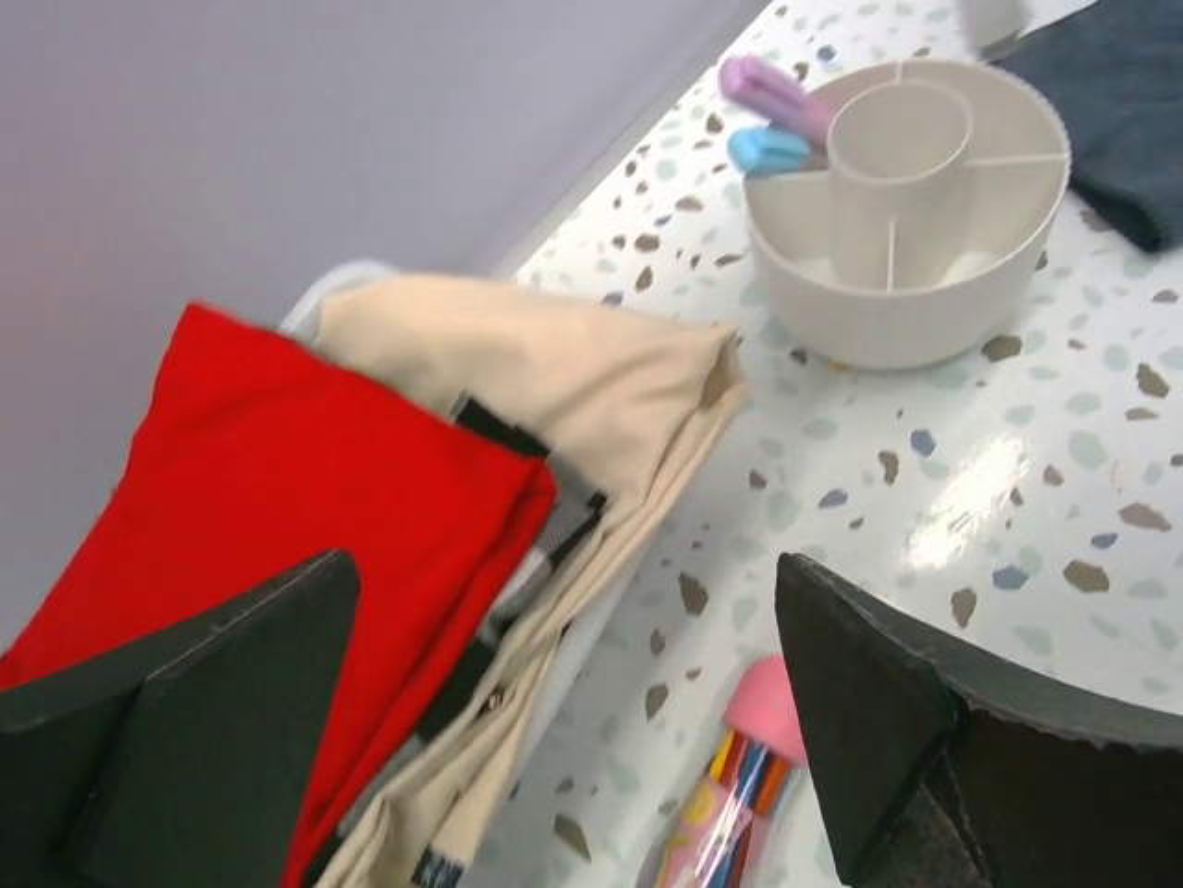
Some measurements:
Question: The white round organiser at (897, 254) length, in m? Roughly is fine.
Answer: about 0.16m

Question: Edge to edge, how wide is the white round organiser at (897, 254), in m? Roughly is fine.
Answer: about 0.11m

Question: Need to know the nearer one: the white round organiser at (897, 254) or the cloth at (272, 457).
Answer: the cloth

